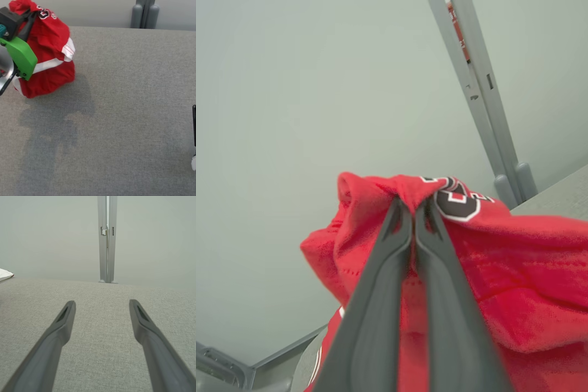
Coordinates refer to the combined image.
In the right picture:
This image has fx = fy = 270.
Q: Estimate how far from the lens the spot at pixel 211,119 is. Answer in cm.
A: Roughly 52.0 centimeters.
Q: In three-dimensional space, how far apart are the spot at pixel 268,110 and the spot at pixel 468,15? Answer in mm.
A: About 435 millimeters apart.
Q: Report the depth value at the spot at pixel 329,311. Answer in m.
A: Looks like 0.820 meters.
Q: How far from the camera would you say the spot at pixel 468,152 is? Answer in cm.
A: The spot at pixel 468,152 sits about 63.5 centimeters away.
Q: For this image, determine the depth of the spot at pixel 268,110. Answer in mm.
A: It's about 528 millimeters away.
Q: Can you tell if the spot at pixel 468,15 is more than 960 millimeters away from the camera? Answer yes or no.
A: no
